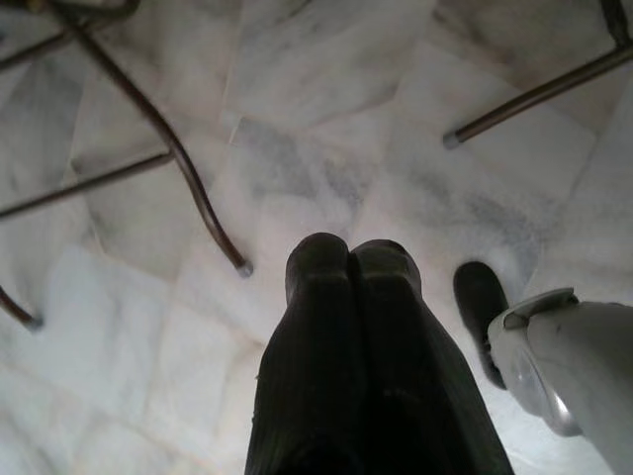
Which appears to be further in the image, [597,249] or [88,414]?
[88,414]

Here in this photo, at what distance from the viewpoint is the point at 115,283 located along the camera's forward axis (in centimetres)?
78.7

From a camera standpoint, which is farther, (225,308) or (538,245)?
(225,308)

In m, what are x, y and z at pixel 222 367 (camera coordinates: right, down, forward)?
(-0.169, 0.241, 0.726)

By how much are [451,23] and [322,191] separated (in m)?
0.344

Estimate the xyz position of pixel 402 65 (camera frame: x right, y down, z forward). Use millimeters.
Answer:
(145, -280, 665)

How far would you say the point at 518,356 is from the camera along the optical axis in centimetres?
31.2

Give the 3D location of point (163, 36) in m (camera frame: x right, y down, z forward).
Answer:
(-0.304, -0.399, 0.805)

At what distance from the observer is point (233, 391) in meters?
0.720

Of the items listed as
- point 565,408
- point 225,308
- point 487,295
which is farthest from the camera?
point 225,308

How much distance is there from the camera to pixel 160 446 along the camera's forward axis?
29.58 inches

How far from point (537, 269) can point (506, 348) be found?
0.331 m

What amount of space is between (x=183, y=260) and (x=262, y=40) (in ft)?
1.412

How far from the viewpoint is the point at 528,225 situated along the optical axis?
0.618 meters

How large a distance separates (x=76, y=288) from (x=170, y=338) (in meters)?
0.238

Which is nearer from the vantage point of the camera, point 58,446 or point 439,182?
point 439,182

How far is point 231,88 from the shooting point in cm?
74.3

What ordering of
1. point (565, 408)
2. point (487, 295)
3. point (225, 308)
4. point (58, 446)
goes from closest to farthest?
point (565, 408), point (487, 295), point (225, 308), point (58, 446)

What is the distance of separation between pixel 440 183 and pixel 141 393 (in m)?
0.669

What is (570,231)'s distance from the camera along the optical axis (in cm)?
60.6

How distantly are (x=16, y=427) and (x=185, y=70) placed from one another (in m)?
0.822

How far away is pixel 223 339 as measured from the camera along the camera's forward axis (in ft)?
2.380

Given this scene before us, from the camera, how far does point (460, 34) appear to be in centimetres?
64.4
